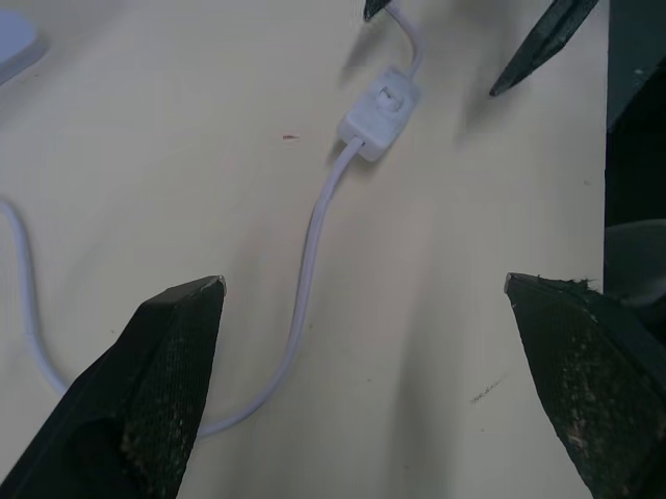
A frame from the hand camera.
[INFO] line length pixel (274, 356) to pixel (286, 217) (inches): 2.5
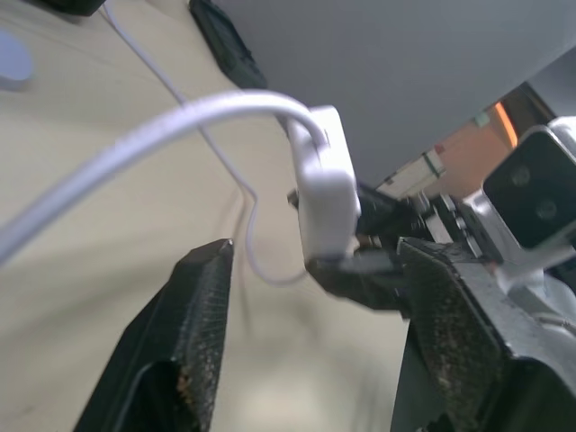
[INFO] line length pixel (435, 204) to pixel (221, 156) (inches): 9.4
